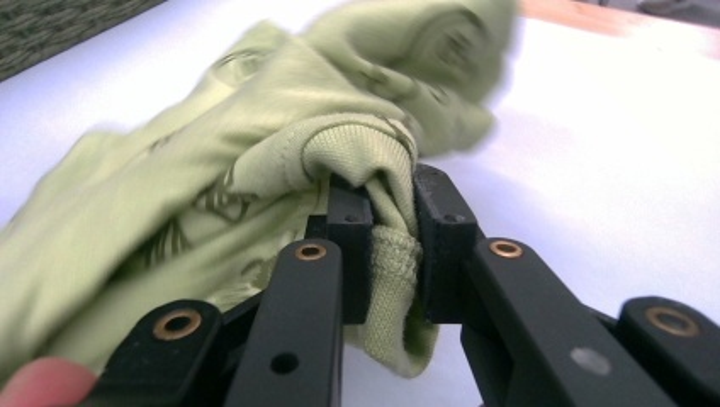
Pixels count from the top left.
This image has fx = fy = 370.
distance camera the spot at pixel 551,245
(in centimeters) Maybe 16.6 centimeters.
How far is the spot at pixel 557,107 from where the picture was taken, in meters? 0.229 meters.
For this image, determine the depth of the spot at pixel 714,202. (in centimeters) Around 18.0 centimeters.
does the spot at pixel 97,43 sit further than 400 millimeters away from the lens No.
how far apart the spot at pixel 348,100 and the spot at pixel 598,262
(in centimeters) I get 13.2 centimeters.
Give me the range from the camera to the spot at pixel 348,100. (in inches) 4.4 inches from the camera.
